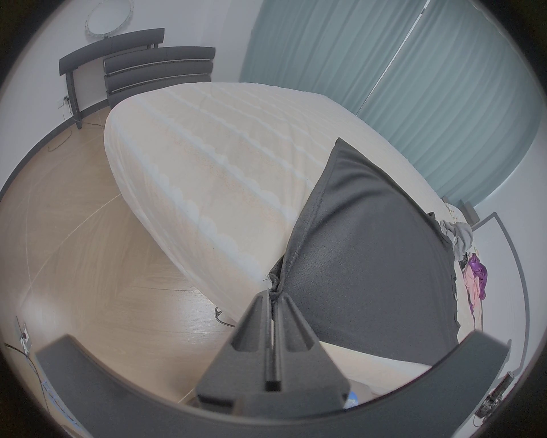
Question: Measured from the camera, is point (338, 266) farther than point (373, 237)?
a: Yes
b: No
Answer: b

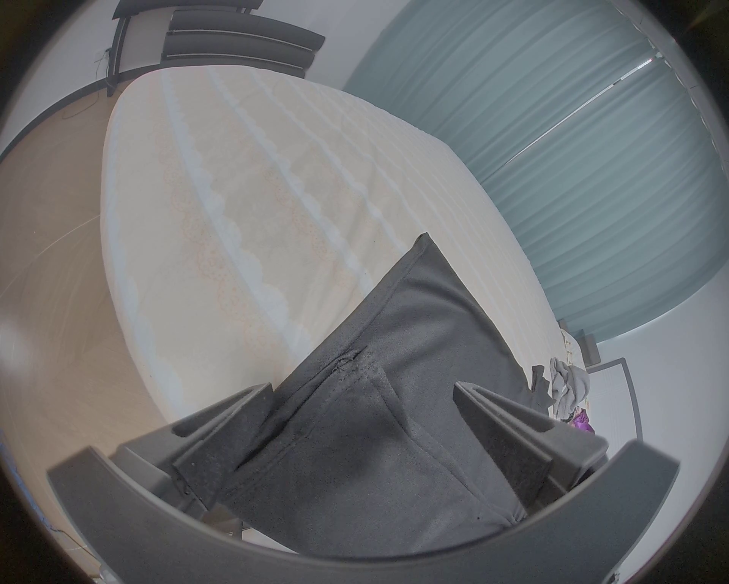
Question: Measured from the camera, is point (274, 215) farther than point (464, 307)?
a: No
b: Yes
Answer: a

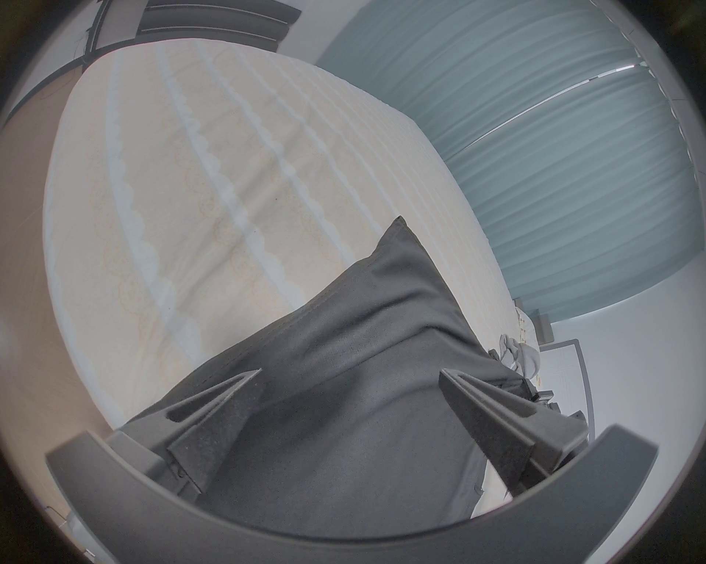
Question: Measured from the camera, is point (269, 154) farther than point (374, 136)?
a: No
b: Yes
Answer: a

